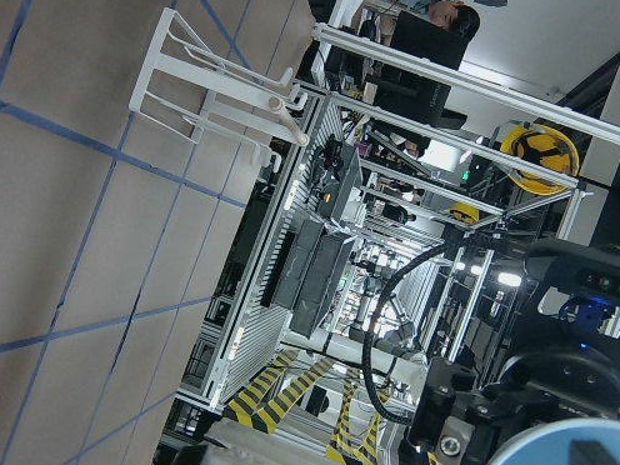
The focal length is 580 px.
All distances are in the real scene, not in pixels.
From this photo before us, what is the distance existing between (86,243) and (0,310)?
0.488ft

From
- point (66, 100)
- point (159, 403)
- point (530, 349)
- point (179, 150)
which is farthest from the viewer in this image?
point (159, 403)

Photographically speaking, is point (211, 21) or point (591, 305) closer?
point (591, 305)

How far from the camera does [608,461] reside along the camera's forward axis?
125 mm

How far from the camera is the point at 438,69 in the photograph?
55.12 inches

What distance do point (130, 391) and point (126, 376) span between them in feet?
0.227

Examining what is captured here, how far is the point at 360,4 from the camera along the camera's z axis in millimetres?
2341

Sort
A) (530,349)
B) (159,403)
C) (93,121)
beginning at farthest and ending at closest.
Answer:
(159,403), (93,121), (530,349)

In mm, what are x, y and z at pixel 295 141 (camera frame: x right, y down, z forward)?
(-22, -139, 898)

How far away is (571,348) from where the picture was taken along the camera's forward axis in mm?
297

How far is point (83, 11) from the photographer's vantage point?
0.569 meters

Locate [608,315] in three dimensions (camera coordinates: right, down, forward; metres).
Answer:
(0.160, 0.045, 0.302)

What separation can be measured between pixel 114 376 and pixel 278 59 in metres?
0.711

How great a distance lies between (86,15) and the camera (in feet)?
1.887

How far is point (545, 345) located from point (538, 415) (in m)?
0.064

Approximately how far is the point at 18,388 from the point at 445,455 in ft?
2.045

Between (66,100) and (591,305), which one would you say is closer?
(591,305)

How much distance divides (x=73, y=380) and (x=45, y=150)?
394mm

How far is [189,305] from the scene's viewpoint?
50.35 inches

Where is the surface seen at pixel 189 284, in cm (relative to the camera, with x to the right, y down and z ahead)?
(-25.0, 10.8, 122.1)

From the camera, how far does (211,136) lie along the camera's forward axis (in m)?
1.031

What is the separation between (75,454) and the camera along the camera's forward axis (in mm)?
948

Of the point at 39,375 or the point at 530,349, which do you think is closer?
the point at 530,349
